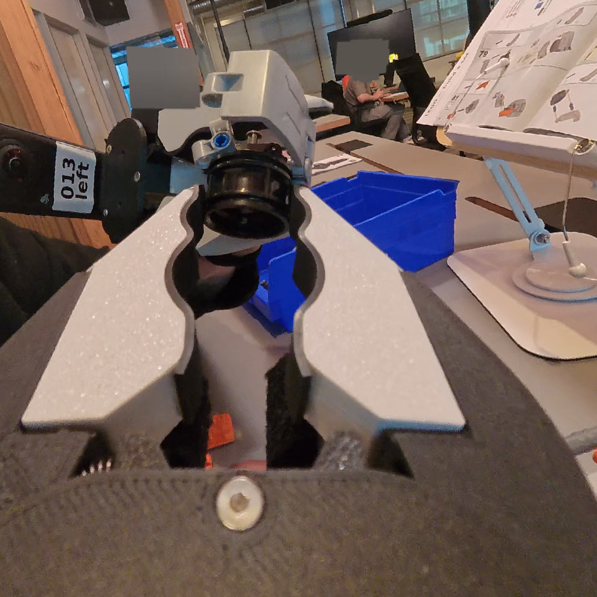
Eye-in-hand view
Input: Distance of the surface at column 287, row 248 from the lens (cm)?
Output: 64.3 cm
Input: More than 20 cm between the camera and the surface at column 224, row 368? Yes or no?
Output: yes
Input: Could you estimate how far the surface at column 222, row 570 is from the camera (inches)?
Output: 1.9 in
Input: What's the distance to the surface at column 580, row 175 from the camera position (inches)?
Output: 12.9 in
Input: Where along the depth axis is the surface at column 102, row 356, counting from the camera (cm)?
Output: 7.1 cm
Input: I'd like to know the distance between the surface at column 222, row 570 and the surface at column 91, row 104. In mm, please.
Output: 5500 mm
